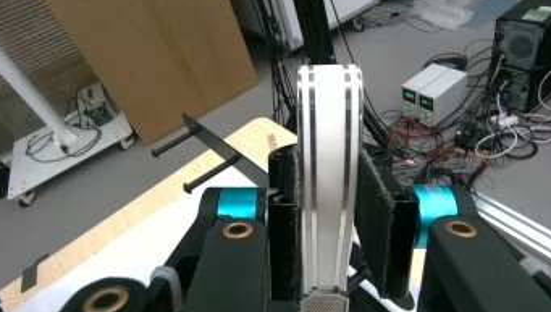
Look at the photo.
Operator: So how far away from us is the surface at (189, 26) in this picture? Round it.
Robot: Roughly 6 ft.
Operator: How far into the scene is the surface at (97, 139), counting from the camera? Round it.
Robot: Roughly 6 ft.
Operator: Pick the farther one: the surface at (251, 21) or the white striped strap at (328, 186).
Robot: The surface at (251, 21).
